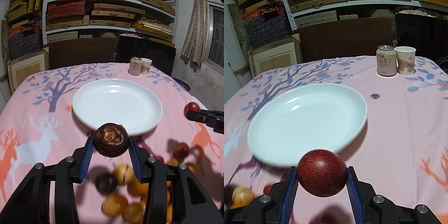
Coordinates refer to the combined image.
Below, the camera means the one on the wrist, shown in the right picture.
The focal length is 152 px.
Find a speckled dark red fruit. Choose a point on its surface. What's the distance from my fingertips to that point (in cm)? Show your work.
Where the fingertips would meet: pixel (324, 174), depth ~ 12.9 cm
Speckled dark red fruit: pixel (321, 172), depth ~ 10.2 cm
Ahead = object depth - fingertip depth = 10.2 - 12.9 = -2.7 cm
Right of the fingertips ~ -0.2 cm
Down from the fingertips ~ -0.9 cm
Straight-line distance = sqrt(ahead**2 + right**2 + down**2) = sqrt((-2.7)**2 + (-0.2)**2 + (-0.9)**2) = 2.9 cm
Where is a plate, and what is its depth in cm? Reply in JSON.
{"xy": [307, 115], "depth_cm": 35.3}
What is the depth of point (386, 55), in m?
0.378
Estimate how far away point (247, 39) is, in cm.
137.5
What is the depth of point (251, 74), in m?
1.576
